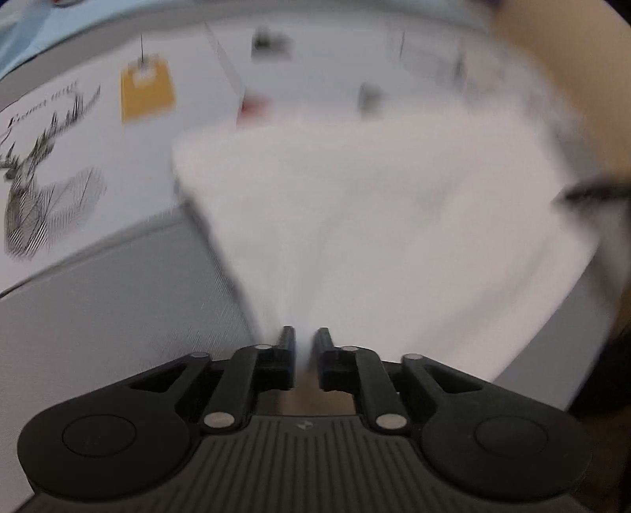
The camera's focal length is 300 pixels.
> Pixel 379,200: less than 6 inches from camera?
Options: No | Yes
No
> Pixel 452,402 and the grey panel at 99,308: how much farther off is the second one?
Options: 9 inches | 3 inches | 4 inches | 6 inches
4 inches
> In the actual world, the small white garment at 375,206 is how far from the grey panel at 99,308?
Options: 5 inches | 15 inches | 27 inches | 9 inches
9 inches
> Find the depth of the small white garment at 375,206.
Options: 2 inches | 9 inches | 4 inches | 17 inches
9 inches
